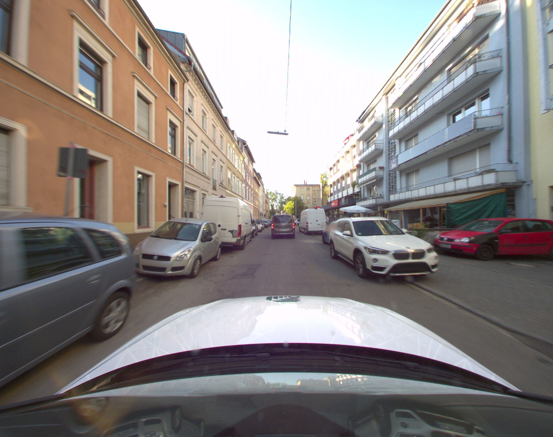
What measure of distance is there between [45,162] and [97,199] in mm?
2136

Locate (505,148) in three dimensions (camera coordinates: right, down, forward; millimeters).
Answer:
(10630, -3199, 9763)

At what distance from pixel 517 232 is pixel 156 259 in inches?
448

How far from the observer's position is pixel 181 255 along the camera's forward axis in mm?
5489

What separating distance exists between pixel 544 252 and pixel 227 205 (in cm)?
1186

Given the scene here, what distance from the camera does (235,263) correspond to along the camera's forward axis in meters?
7.44

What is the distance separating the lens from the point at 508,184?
913 centimetres

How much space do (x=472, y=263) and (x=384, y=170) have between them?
16.5 m

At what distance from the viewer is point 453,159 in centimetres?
1302

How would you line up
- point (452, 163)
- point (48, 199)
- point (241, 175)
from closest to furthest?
point (48, 199)
point (452, 163)
point (241, 175)

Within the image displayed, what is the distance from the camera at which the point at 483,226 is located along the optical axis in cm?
753

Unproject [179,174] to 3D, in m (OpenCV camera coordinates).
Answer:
(-6.14, -2.61, 12.64)

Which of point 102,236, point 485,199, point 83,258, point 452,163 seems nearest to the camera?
point 83,258

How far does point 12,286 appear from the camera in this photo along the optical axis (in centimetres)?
176

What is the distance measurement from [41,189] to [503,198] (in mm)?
16650

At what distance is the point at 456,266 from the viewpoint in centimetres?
609

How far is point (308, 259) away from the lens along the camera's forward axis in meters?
7.86

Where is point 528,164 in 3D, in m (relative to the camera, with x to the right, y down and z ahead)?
(10.76, -2.27, 8.97)

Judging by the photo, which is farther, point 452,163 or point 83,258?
point 452,163

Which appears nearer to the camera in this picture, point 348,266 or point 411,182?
point 348,266

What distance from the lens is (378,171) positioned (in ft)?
69.3

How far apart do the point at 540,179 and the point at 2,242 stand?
48.4 ft

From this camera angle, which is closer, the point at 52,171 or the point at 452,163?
the point at 52,171
